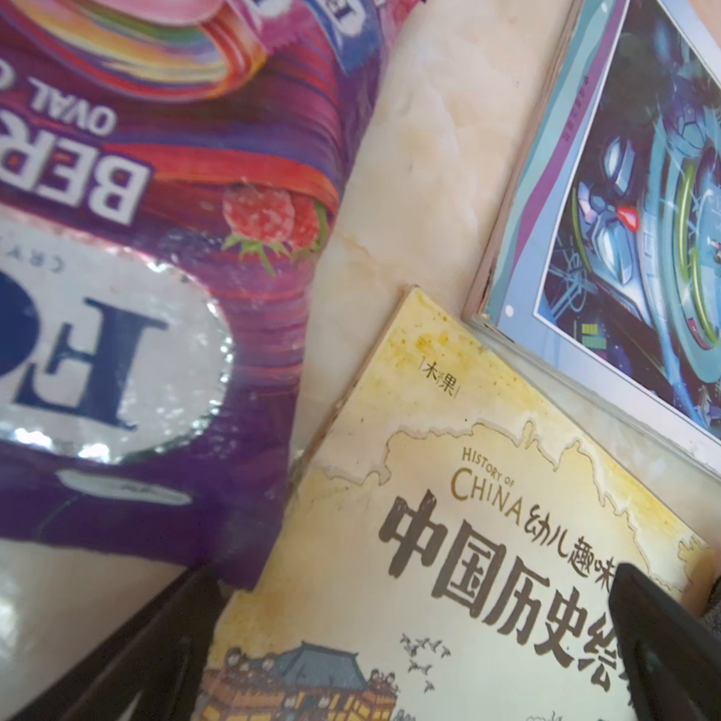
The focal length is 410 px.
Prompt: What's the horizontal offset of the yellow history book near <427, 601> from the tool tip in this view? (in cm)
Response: right by 0.4 centimetres

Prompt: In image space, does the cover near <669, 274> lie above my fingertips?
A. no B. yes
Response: B

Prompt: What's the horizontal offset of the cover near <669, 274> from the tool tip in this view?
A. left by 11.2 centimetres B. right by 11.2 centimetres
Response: B

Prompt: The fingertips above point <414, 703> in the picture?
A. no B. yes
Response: B

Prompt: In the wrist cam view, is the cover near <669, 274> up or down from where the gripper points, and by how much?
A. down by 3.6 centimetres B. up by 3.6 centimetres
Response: B

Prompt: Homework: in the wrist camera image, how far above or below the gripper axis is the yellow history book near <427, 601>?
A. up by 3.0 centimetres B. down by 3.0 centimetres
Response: B

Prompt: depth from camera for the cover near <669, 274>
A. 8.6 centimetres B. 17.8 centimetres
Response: B

